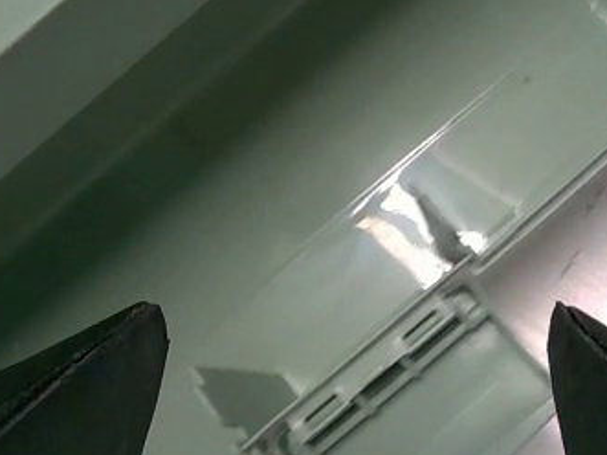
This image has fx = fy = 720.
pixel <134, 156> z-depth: 41.4 centimetres.
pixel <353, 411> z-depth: 24.6 centimetres.
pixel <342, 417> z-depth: 24.6 centimetres.
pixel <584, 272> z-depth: 32.6 centimetres.
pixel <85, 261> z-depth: 40.6 centimetres.
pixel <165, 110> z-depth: 41.2 centimetres.
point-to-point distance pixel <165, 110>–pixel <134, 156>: 3.1 centimetres.
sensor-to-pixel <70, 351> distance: 11.7 centimetres.
